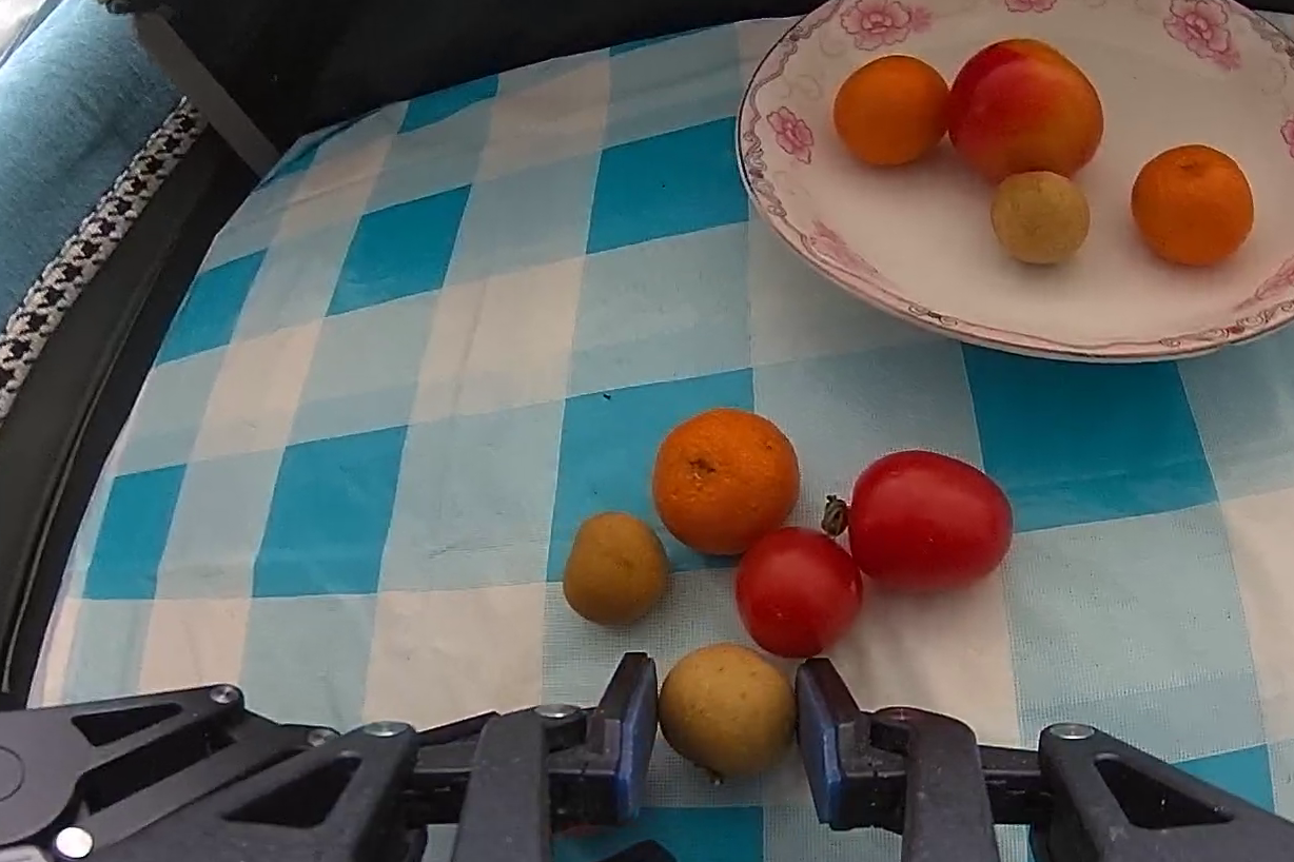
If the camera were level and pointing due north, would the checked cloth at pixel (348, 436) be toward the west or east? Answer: west
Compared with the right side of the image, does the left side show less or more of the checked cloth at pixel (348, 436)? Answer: more
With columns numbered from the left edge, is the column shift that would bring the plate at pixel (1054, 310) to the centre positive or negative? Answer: negative
